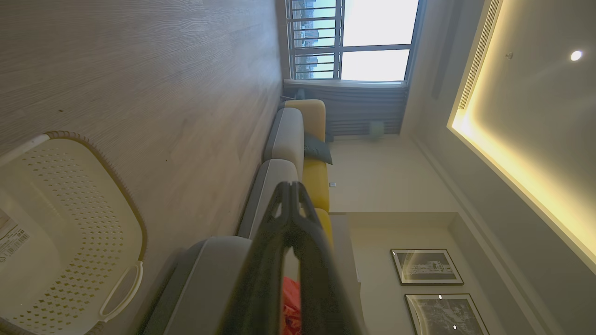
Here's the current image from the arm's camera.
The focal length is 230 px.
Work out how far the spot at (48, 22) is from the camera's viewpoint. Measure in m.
0.414 metres

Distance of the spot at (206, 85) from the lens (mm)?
1107 millimetres

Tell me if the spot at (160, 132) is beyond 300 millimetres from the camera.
Yes

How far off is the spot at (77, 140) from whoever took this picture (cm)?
34.3 centimetres

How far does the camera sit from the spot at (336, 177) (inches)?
133.9 inches

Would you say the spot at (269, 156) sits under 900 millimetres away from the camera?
No

